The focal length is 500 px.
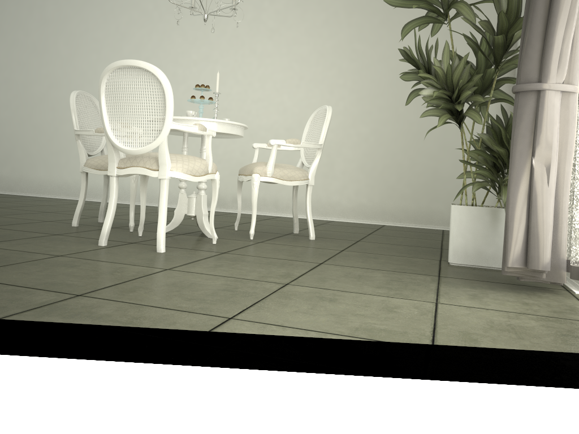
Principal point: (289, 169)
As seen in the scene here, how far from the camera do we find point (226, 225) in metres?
4.53

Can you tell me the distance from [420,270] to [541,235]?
0.68m

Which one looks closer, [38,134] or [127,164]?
[127,164]

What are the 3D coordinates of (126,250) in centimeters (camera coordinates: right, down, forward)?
(-92, 45, 281)

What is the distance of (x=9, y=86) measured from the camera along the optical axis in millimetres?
7247

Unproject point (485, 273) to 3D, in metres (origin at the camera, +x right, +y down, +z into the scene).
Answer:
(1.07, 0.56, 2.72)

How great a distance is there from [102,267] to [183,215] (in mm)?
1397

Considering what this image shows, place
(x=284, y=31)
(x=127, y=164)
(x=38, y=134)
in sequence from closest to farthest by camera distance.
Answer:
(x=127, y=164) < (x=284, y=31) < (x=38, y=134)

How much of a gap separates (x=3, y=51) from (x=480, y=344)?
7847 millimetres

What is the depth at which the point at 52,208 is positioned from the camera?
5.20 metres

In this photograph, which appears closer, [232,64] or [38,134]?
[232,64]

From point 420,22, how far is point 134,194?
2289 millimetres

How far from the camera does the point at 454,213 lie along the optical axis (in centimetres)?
294

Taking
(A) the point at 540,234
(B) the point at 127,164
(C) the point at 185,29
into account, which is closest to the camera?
(A) the point at 540,234

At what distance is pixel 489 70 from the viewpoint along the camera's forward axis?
3.15m

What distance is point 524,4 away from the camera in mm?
4780

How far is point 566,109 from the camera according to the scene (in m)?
2.25

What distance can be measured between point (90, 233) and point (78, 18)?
4.59 m

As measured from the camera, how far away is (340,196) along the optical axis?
5.72 m

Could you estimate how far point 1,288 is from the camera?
180 cm

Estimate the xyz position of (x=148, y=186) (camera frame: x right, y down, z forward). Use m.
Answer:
(-1.83, 0.22, 6.49)

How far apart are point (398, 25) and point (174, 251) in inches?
154

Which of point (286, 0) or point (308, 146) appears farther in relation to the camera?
point (286, 0)
